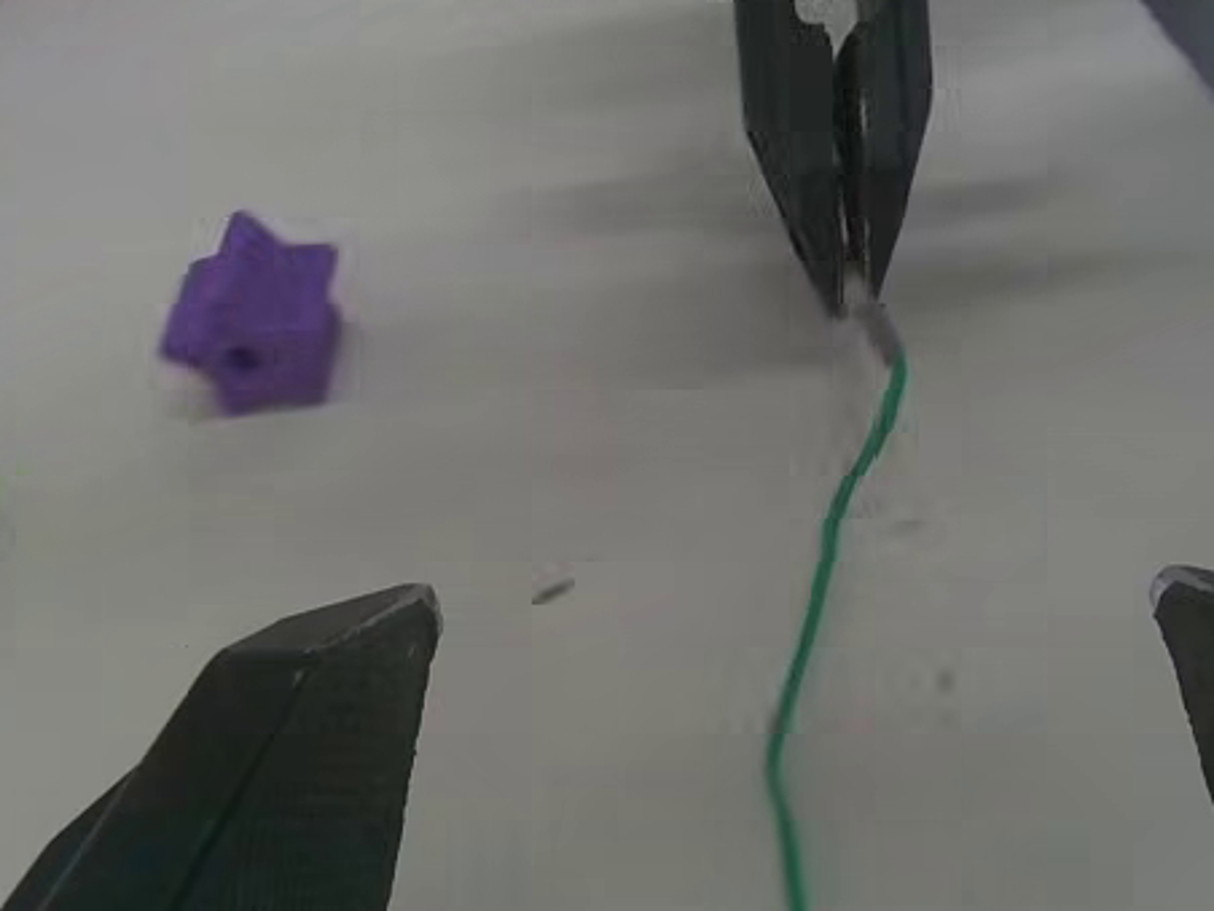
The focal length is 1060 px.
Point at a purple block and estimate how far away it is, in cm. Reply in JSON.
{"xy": [253, 323], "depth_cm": 21.8}
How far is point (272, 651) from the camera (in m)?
0.08
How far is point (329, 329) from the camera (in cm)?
23.1
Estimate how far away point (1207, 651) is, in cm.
9.3
